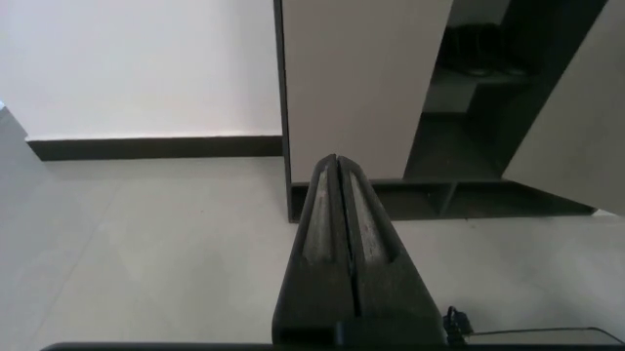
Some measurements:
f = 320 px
Could you estimate how far the pale grey tiled floor at pixel <146, 253> is from the camera? Answer: Roughly 541 millimeters
Along the viewing direction, how far away is pixel <121, 253>? Answer: Roughly 539 millimeters
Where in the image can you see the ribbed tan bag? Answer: I don't see any ribbed tan bag in this image.
Estimate the distance that separates pixel <532, 257> and pixel <248, 165>. Answer: Roughly 580 millimeters
